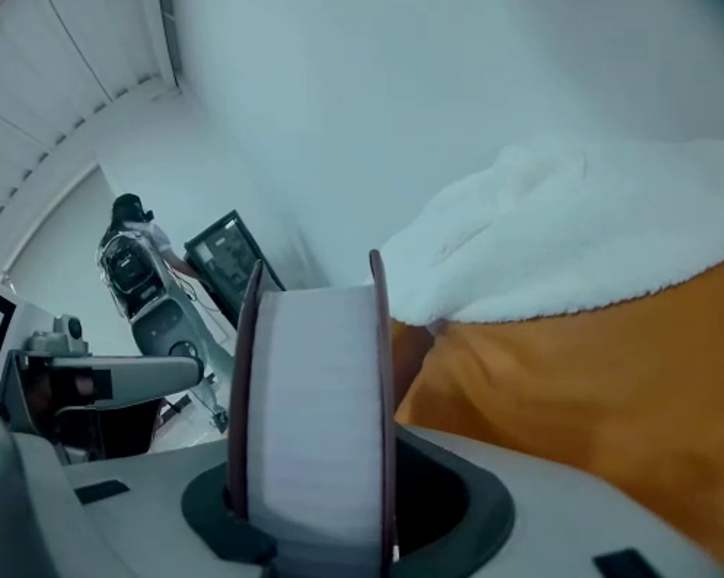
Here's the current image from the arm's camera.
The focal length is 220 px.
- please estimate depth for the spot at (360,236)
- 35.6 in
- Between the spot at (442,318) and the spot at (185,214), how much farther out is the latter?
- 51.9 in
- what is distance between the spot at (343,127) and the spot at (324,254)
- 34.9 in
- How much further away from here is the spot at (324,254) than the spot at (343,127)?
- 32.6 in
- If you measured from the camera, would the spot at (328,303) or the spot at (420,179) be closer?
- the spot at (328,303)
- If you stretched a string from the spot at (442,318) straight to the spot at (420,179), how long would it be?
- 14.6 in
